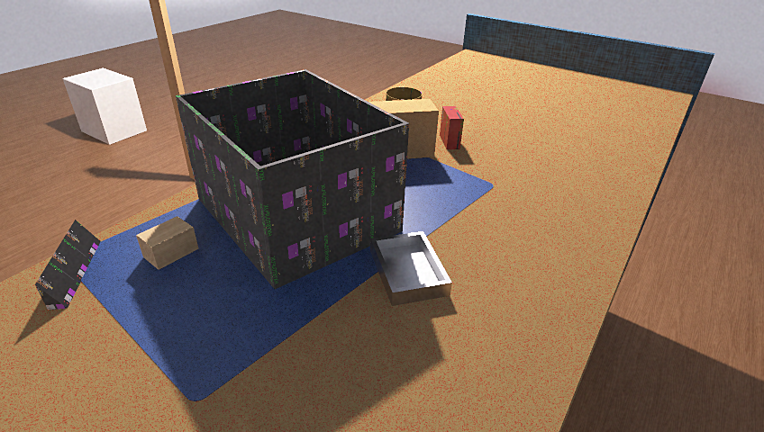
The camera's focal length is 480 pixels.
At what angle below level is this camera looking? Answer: approximately 35°
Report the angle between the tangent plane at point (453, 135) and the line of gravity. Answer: approximately 0°
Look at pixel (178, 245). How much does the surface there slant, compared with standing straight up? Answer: approximately 0°
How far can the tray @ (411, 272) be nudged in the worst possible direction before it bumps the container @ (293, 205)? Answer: approximately 0.012 metres
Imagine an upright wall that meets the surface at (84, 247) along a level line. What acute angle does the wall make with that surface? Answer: approximately 28°
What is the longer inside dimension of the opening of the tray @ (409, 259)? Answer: approximately 0.114 metres
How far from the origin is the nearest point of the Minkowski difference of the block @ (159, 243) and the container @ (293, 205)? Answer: approximately 0.055 metres
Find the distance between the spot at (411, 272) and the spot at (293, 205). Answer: approximately 0.213 metres
